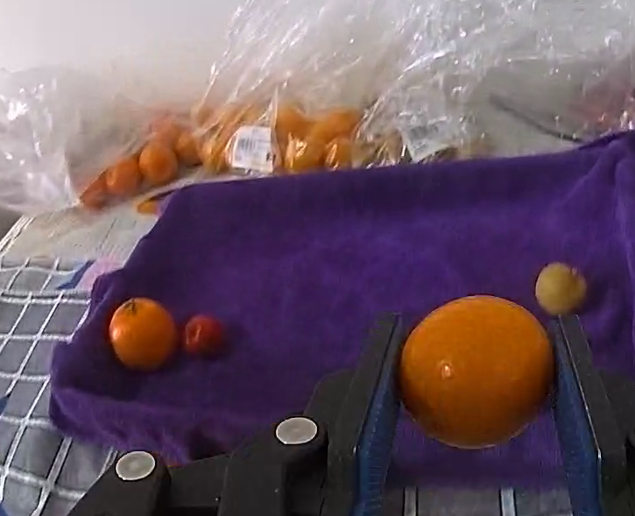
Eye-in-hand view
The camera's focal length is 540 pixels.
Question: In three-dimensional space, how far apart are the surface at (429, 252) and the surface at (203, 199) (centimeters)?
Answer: 18.1

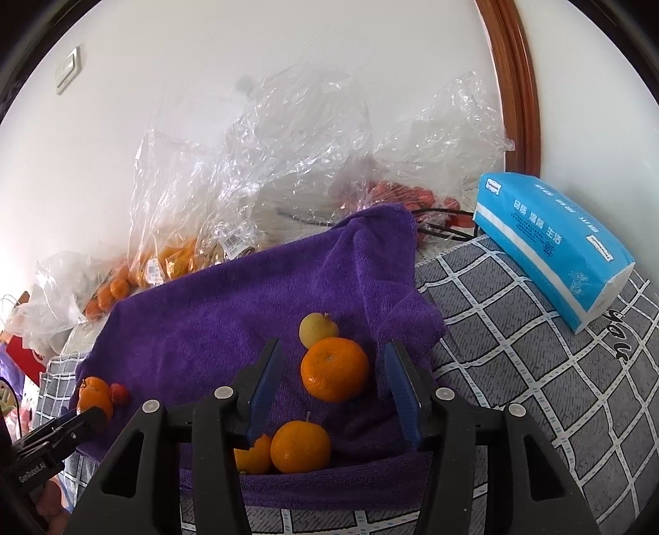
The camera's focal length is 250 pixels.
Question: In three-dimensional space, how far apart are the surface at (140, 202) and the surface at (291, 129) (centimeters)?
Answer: 26.2

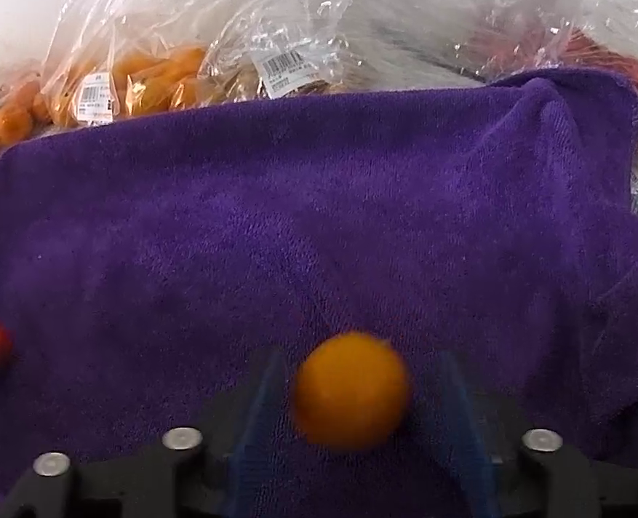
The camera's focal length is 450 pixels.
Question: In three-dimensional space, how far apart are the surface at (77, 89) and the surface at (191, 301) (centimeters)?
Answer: 24.7

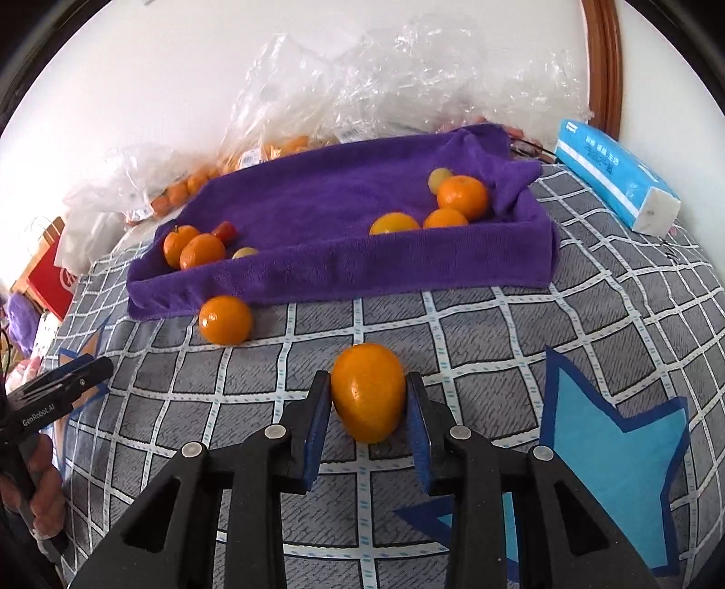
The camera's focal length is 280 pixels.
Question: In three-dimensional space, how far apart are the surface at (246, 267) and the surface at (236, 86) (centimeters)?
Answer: 43.1

